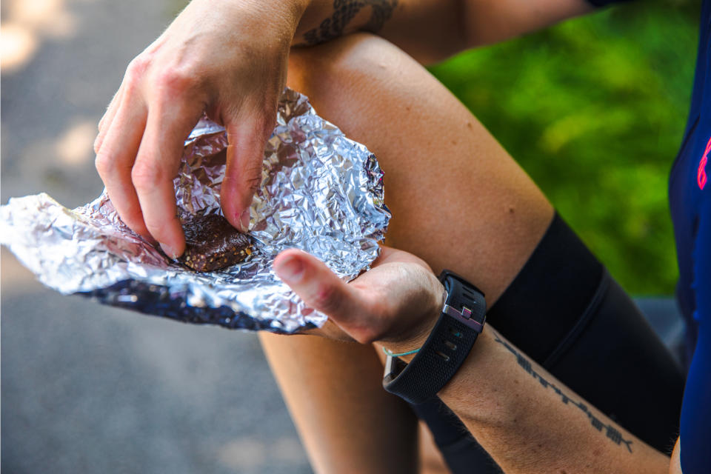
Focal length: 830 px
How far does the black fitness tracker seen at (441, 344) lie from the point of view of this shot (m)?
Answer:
I'd say 0.431m.
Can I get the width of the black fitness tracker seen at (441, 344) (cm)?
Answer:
That'd be about 2.2cm.
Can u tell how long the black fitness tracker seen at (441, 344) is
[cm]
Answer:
I'd put the black fitness tracker seen at (441, 344) at 7.0cm.
